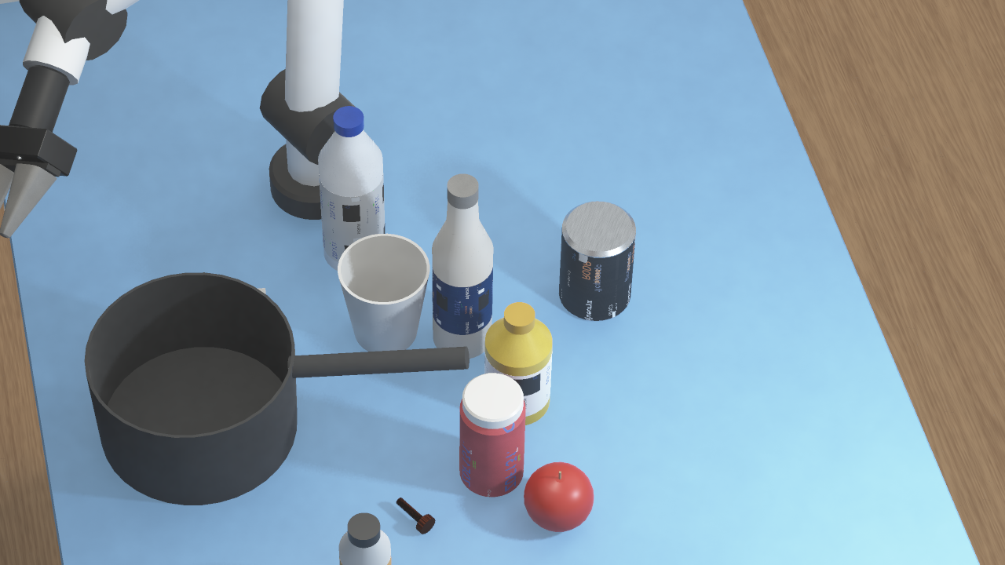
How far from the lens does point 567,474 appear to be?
98.25 inches

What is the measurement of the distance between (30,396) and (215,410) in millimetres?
1217

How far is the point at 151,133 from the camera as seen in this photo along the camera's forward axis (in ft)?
9.344

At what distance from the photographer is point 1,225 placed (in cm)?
248.2

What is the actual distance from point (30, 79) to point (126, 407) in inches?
13.40

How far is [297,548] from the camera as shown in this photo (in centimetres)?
251.1

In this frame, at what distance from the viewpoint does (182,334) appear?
264.0cm

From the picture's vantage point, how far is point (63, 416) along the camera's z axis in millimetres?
2606

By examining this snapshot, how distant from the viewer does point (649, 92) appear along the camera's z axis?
2.897 metres

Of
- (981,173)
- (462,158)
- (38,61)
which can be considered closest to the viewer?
(38,61)

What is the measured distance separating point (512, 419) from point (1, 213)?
171.4 centimetres

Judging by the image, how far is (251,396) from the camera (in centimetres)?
261.9

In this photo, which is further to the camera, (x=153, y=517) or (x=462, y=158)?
(x=462, y=158)

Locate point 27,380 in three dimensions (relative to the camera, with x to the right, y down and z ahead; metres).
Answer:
(-0.682, 0.141, 3.778)

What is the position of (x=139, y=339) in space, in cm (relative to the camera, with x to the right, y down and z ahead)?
(-36.0, 5.6, 261.4)

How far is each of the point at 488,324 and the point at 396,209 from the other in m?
0.211

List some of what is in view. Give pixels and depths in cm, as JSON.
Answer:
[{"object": "jar", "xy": [491, 435], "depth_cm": 246.6}, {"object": "bottle", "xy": [522, 355], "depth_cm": 253.0}]

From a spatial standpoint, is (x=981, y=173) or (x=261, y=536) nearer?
(x=261, y=536)
